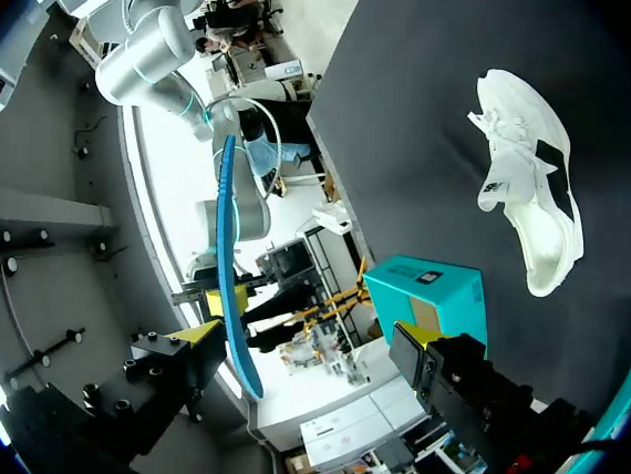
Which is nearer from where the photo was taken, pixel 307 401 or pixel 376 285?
pixel 376 285

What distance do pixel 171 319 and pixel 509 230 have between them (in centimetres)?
339.1

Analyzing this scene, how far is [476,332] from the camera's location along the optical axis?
1.342ft

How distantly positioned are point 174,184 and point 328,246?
7.761 feet

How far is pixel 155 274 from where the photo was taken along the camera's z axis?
2.521m

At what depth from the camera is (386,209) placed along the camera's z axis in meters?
0.697

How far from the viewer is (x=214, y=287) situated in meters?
0.298

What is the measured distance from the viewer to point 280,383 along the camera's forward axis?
3235 mm

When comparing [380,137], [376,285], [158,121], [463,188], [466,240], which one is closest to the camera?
[463,188]

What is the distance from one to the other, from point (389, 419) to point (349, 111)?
3.137 meters

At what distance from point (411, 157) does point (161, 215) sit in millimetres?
3326

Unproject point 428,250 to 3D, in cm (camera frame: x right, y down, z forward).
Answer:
(30.1, 3.7, 56.9)

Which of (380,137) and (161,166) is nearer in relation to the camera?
(380,137)

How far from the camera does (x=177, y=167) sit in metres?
2.802

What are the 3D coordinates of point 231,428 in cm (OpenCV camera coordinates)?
(-132.8, 310.7, 267.1)

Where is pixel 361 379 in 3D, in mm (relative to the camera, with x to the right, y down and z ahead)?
(682, 2070, 2916)

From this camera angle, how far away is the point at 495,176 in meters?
0.181

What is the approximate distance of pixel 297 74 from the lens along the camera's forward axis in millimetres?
2419

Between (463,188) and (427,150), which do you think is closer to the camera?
(463,188)

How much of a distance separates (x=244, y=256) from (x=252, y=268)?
0.654 feet

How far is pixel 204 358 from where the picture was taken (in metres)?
0.080

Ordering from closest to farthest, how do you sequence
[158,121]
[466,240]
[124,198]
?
1. [466,240]
2. [124,198]
3. [158,121]

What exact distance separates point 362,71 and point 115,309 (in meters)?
3.362
